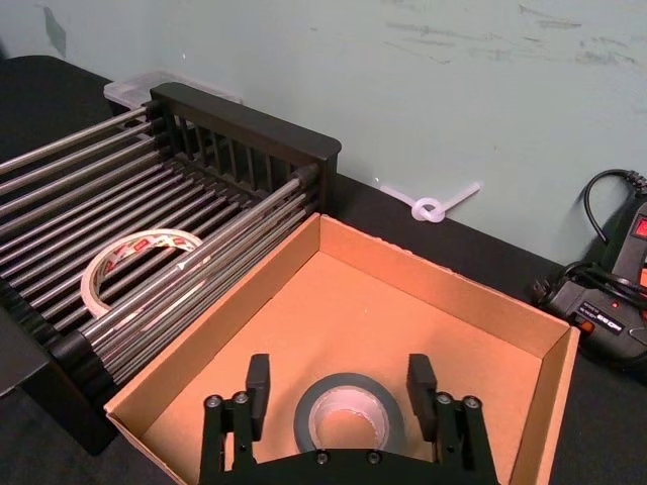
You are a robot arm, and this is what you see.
If you stretched a string from the surface at (42,54) straight to the surface at (542,419), how long would it be?
Answer:
about 967 mm
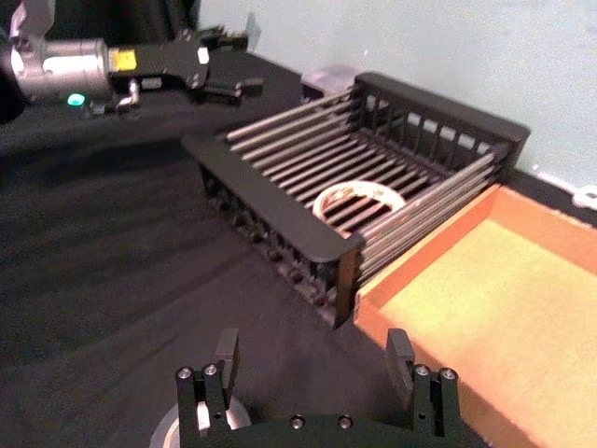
If you stretched a string from the surface at (533,343) straight to the surface at (482,93), how long would it be?
Answer:
about 312 mm
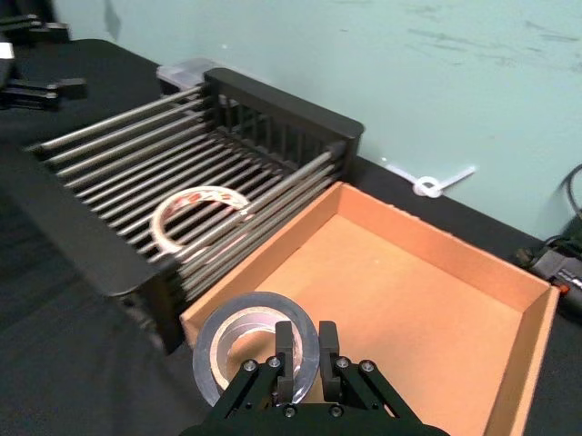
If you stretched a string from the surface at (450,303) straight to the surface at (275,284), how long would it be?
Answer:
about 149 mm
